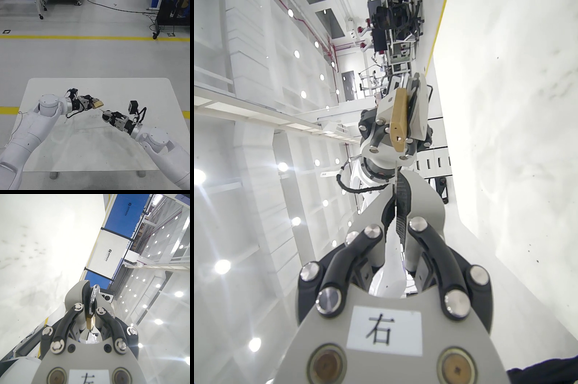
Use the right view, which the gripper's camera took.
### Who's closer to the camera, the point at (x=251, y=8) or the padlock seen at (x=399, y=119)?
the padlock seen at (x=399, y=119)

### How far away from the viewer does the point at (x=260, y=357) sit? Give it in cm. A rough figure will do. Don't use digits.
three hundred twenty-one centimetres

### How long would a straight line from the padlock seen at (x=399, y=119) to the point at (x=521, y=193) be? Give it in cm. A rough figure will do. Don't use digits.
twenty-two centimetres

### Please tell me the depth of the point at (x=208, y=131) as seen from the camera. Give it in cm. A rough figure will do. Don't use digits.
two hundred ninety-seven centimetres

### Can you tell how far the point at (x=213, y=223) is from the camera? Give it in cm. A rough figure will do. Don't use digits.
two hundred ninety centimetres

### Estimate how far from the lens the point at (x=511, y=327) is. Give it in cm. A rough figure will do. Don't use digits.
one hundred forty-nine centimetres

### Relative to the camera, is the point at (x=521, y=193) nearer than the point at (x=497, y=298)?
yep

